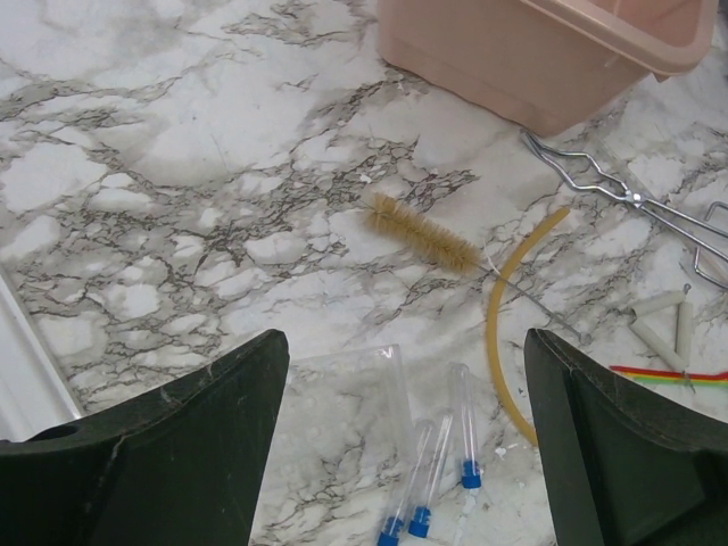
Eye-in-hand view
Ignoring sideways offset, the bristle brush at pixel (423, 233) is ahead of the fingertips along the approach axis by 171 millimeters.
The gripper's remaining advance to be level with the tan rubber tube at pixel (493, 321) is 132 millimeters.
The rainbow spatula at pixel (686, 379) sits 346 millimeters from the gripper's fingertips.
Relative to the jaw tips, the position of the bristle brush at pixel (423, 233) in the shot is higher.
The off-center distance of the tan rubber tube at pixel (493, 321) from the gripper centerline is 54 millimeters right.
